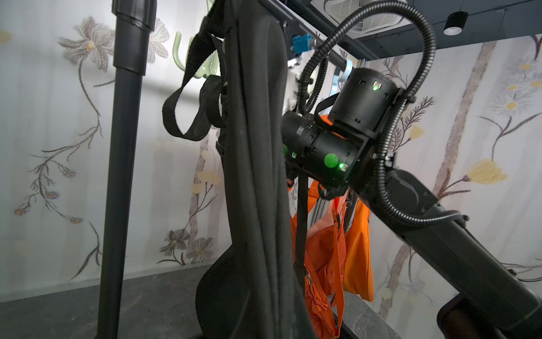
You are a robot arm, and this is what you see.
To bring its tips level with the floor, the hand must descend 44.8cm.
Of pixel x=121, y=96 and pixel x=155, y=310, pixel x=121, y=96 is higher.
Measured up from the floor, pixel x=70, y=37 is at 57.1cm.
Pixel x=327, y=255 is 27.2cm above the floor.
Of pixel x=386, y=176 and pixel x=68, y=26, pixel x=386, y=176 is lower.
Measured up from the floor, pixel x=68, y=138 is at 35.2cm.
